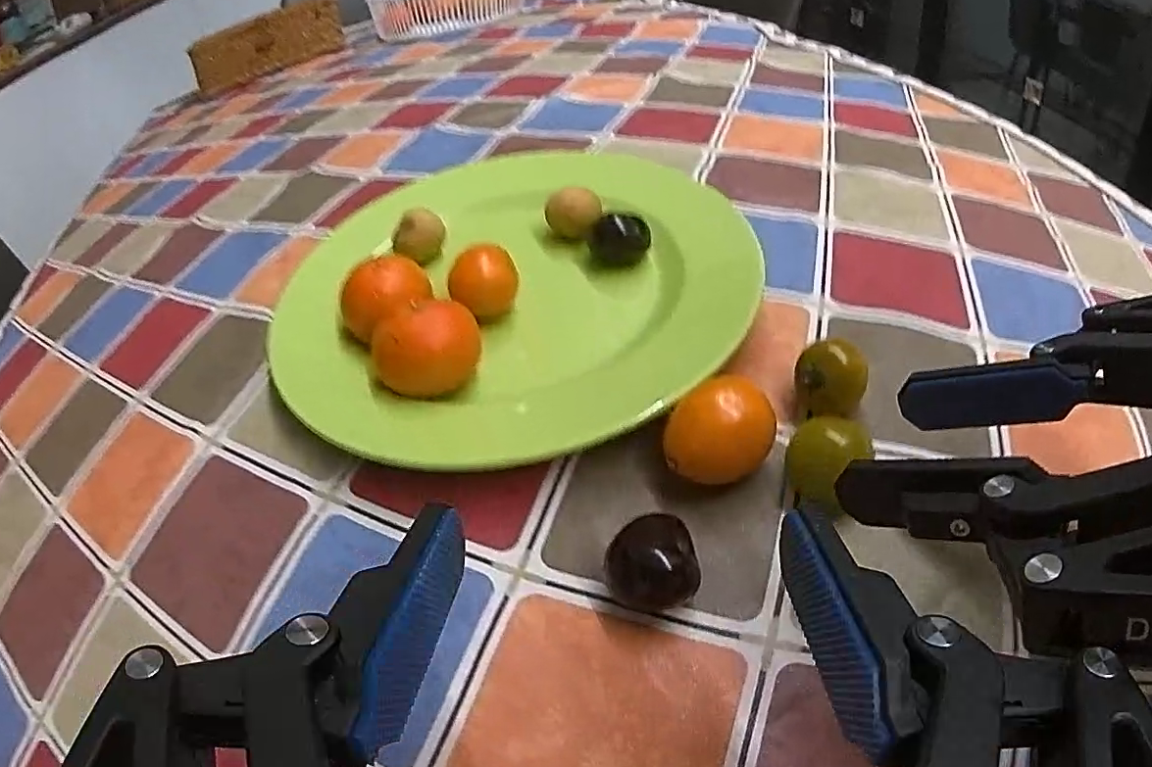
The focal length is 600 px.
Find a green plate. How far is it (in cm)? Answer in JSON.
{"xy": [592, 350], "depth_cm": 23.7}
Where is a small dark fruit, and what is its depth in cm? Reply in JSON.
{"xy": [653, 566], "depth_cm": 15.1}
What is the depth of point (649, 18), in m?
0.72
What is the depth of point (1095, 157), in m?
0.99
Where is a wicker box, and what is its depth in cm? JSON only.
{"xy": [287, 35], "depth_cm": 73.7}
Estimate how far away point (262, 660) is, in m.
0.07
